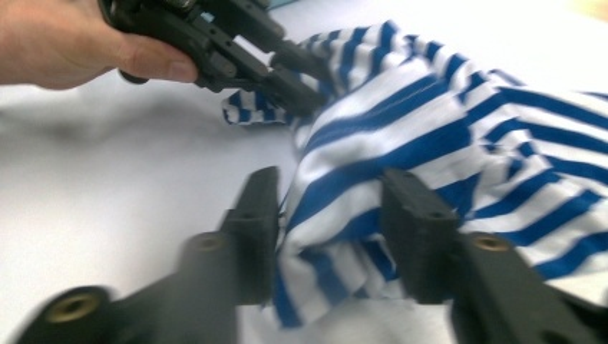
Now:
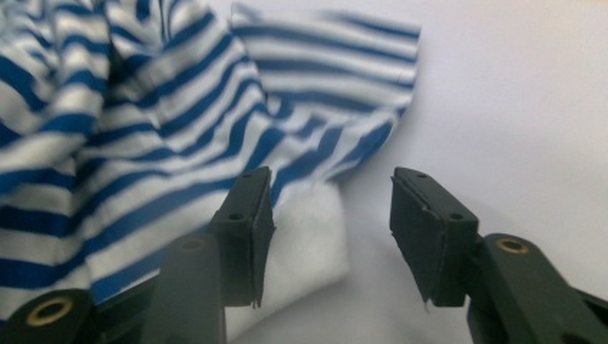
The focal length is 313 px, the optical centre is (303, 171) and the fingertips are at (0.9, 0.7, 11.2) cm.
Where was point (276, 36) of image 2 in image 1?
[546, 108]
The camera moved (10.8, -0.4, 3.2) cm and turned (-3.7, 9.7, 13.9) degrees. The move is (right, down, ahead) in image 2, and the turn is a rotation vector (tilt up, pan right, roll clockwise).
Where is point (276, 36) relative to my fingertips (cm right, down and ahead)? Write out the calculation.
In image 1: (546, 108)
Lens distortion: small
Without the rotation = (546, 108) rotated by (3.7, -9.7, -13.9) degrees = (453, 48)
Shift in x = 453 − 276 = 177 px
Pixels from centre = 453 − 303 = 150 px
Depth = (focal length × move right − pixels from centre × move ahead) / shift = (313 × 10.8 − 150 × 3.2) / 177 = (3380.4 − 480) / 177 = 2900.4 / 177 = 16.4 cm
Right of the camera = (x − centre x) × depth / focal length = (276 − 303) × 16.4 / 313 = -1.4 cm
Down from the camera = (y − centre y) × depth / focal length = (36 − 171) × 16.4 / 313 = -7.1 cm
Offset = (right, down, depth) − fingertips = (-1.4, -7.1, 16.4) − (0.9, 0.7, 11.2) = (-2.3, -7.8, 5.2) cm
If I closed now, would that point be between the fingertips? no
